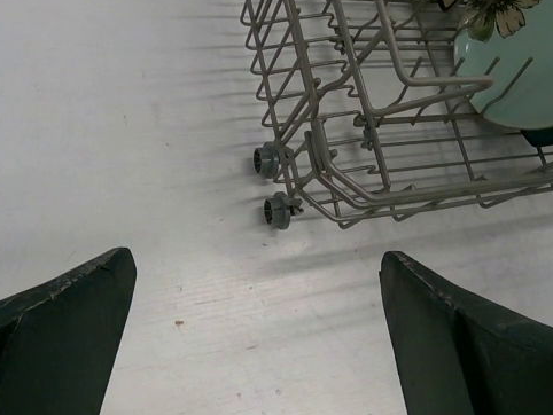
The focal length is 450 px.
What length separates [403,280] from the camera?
124 millimetres

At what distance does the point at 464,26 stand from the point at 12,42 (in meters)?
0.486

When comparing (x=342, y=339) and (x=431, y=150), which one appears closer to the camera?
(x=342, y=339)

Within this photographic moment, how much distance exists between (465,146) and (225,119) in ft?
0.922

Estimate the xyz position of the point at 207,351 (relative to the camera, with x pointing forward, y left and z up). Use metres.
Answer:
(0.388, 0.060, -0.124)

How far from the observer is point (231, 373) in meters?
0.387

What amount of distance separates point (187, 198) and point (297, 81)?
0.186m

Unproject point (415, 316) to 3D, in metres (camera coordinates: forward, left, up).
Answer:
(0.113, -0.035, -0.028)

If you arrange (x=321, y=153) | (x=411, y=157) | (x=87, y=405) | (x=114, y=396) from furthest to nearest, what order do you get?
(x=411, y=157) > (x=114, y=396) > (x=321, y=153) > (x=87, y=405)

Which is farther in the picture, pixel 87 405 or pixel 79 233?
pixel 79 233

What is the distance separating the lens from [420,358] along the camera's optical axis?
110mm

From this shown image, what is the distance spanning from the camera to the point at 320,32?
0.507m

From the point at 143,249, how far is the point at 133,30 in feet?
0.766

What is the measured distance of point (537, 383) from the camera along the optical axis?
61 millimetres

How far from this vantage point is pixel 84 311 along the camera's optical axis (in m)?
0.112

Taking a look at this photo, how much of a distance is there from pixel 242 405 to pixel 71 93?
1.074ft

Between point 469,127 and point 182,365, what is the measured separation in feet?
1.364

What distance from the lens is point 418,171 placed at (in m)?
0.501

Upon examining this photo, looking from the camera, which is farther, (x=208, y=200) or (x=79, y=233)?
(x=208, y=200)

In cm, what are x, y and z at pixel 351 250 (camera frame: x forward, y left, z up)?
(45.6, -7.6, -4.3)

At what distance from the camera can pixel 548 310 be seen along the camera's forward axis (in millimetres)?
500

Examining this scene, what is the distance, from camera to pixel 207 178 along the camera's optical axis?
0.438 metres

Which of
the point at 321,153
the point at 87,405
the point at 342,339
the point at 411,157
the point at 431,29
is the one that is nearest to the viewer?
the point at 87,405
